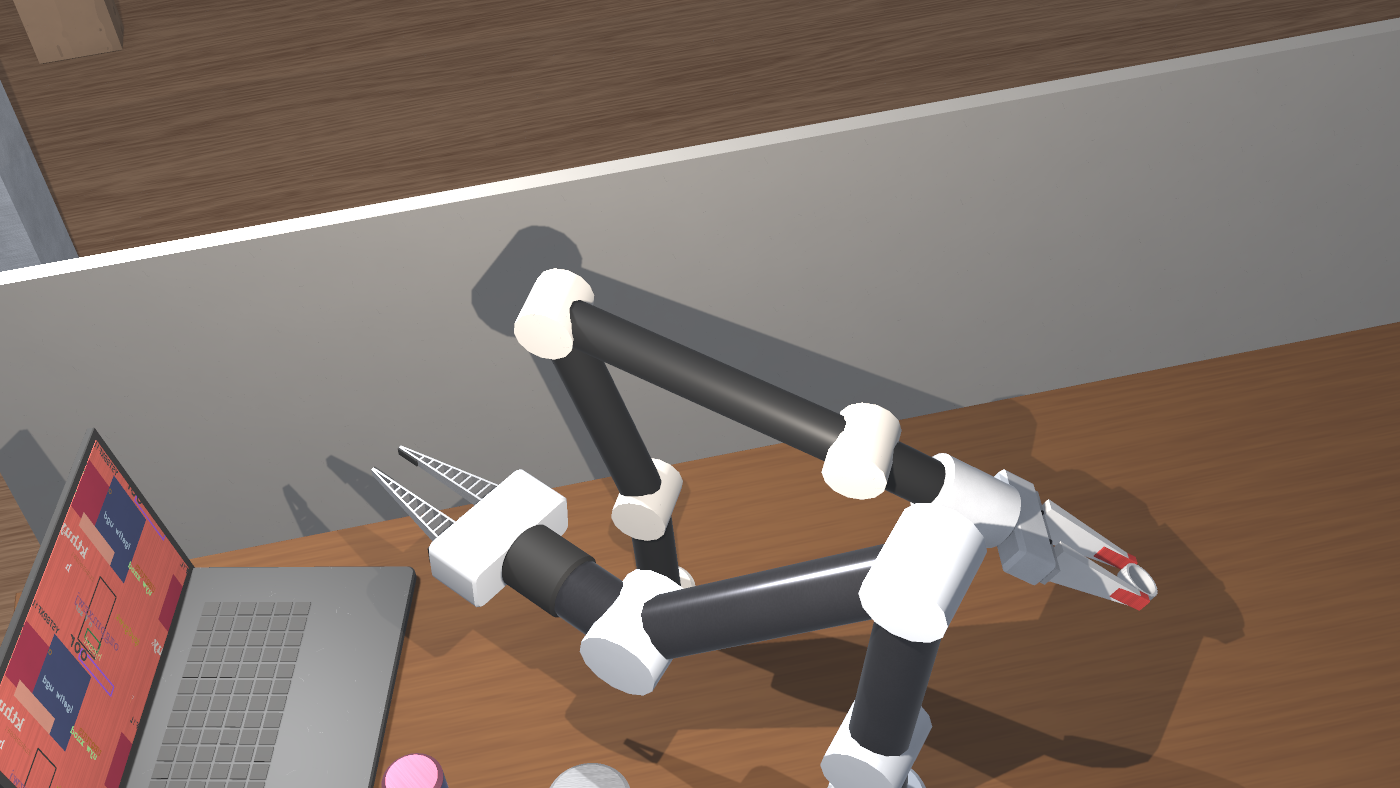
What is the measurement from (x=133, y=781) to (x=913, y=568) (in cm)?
83.1

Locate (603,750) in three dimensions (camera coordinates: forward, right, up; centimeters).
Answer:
(165.4, -9.1, -33.6)

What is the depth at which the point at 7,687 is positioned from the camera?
4.910 feet

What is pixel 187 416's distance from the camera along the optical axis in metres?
1.895

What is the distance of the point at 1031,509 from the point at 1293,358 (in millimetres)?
612

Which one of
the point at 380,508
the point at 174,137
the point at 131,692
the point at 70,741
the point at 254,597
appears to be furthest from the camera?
the point at 174,137

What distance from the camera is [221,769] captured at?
1656 millimetres

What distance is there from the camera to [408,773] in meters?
1.496

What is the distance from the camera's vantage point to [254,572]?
1.820 m

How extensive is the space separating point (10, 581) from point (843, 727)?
1669mm

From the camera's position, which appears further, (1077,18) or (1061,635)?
(1077,18)

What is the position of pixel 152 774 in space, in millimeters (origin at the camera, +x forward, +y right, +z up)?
(1658, -517, -359)

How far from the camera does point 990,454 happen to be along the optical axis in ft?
6.141

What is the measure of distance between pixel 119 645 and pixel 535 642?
0.397 metres

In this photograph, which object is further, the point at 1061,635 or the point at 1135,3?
the point at 1135,3

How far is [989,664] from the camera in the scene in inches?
66.45

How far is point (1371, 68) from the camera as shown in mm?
1870
